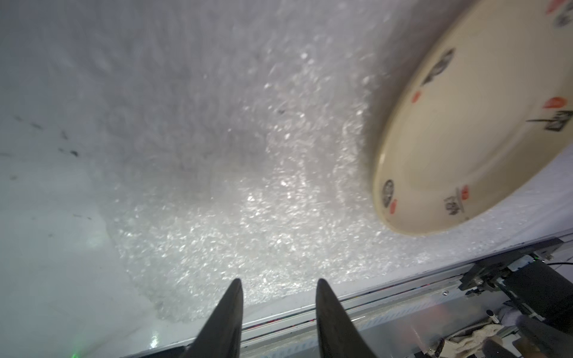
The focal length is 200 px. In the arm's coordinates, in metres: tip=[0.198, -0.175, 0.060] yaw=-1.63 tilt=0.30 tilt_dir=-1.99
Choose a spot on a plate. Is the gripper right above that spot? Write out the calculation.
Plate: at (464, 130)
Spot straight below the gripper: (264, 218)
Offset right in the picture ≈ 0.142 m
Offset up in the picture ≈ 0.043 m
Picture right, in the arm's axes = (cos(yaw), sin(yaw)) = (cos(-1.63), sin(-1.63)) = (-0.059, -0.998)
Picture up, in the arm's axes = (-sin(yaw), cos(yaw)) = (0.998, -0.059)
Move = offset right × picture right + offset up × picture up = 0.142 × (-0.059, -0.998) + 0.043 × (0.998, -0.059) = (0.035, -0.144) m
Goal = tip + move = (0.198, -0.175) + (0.035, -0.144) = (0.233, -0.319) m
Length of the move = √(0.035² + (-0.144)²) = 0.148 m
Lined up (within 0.02 m)? 0.148 ≥ 0.02, so no
